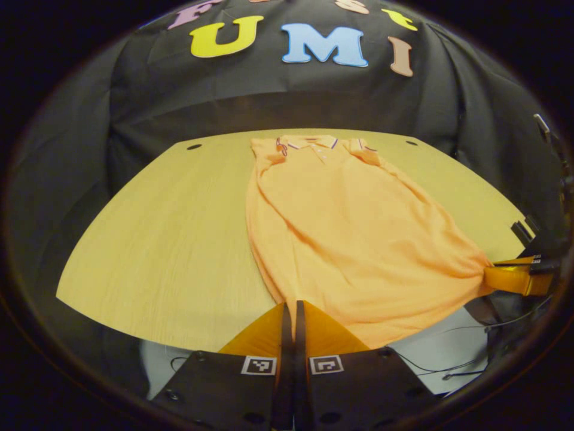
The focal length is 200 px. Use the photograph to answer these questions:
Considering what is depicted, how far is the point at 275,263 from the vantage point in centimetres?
21.0

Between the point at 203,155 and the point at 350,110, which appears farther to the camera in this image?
the point at 350,110

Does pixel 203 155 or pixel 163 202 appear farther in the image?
pixel 203 155

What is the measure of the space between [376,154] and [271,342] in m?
0.449

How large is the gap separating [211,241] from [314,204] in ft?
0.561

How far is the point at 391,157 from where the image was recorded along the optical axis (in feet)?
1.603

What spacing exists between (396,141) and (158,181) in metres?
0.852

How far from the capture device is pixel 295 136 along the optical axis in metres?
0.588

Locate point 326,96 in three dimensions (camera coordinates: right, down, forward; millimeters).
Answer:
(163, -577, 651)

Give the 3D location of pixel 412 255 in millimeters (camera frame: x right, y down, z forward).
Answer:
(162, 57, 204)

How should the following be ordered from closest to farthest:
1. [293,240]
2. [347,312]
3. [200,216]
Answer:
[347,312], [293,240], [200,216]

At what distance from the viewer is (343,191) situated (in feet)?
1.074

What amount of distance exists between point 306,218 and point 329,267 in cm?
9.5

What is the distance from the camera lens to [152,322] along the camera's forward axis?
0.145 m

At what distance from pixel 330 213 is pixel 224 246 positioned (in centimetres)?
16.3

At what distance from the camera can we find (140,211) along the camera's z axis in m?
0.323

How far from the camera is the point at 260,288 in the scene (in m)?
0.192

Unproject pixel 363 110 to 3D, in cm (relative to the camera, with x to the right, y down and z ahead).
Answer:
(33.3, -53.4, 68.2)

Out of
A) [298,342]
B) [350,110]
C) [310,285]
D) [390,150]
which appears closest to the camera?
[298,342]

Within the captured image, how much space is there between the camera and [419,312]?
14.1 centimetres

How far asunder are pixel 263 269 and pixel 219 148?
538 millimetres

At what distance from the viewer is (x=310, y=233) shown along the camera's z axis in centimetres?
25.0

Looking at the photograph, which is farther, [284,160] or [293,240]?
[284,160]
